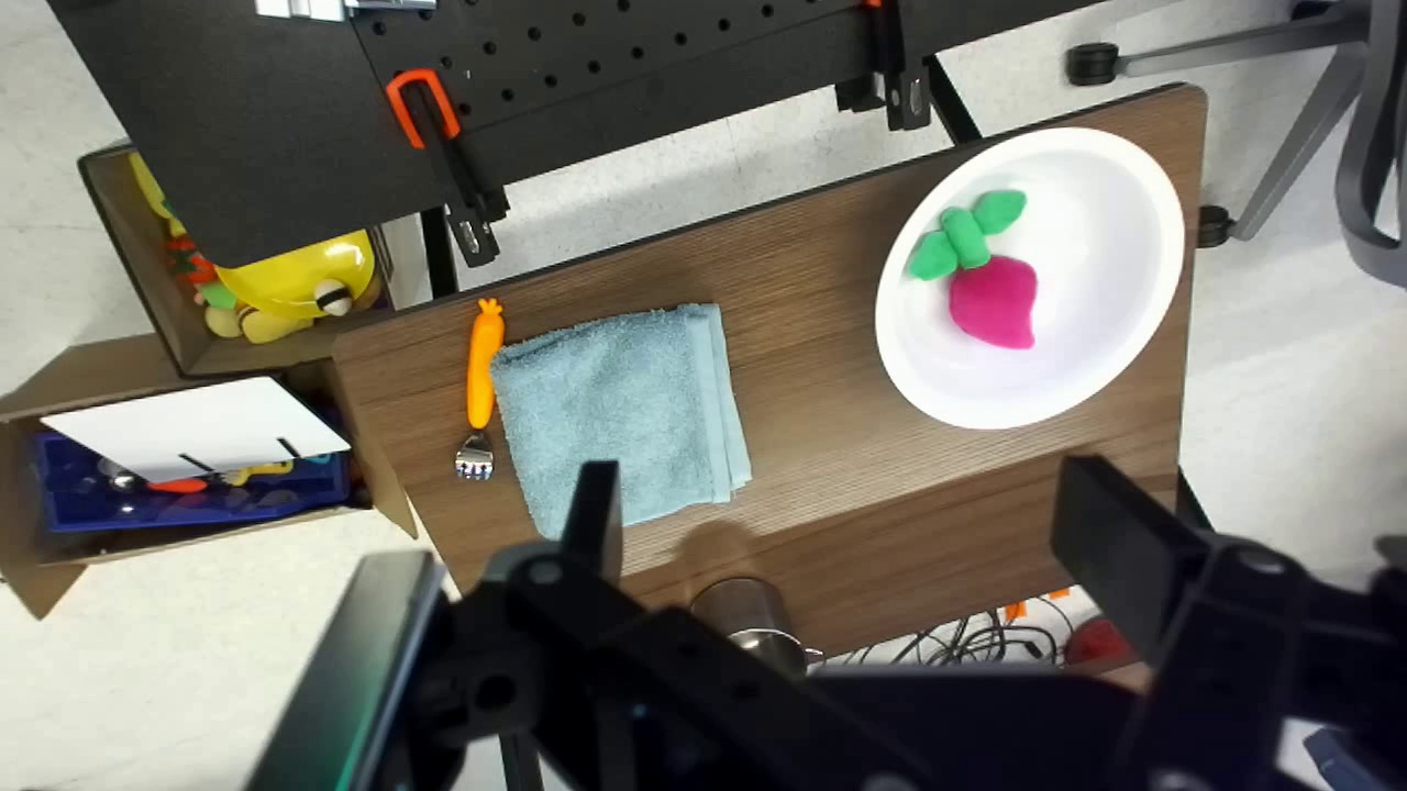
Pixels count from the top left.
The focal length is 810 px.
Question: Relative to the camera, what is the 3D location of the bright orange handle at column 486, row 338? Give three values in cm along the axes x right, y down, z forward.
Answer: -14.4, -3.8, 53.6

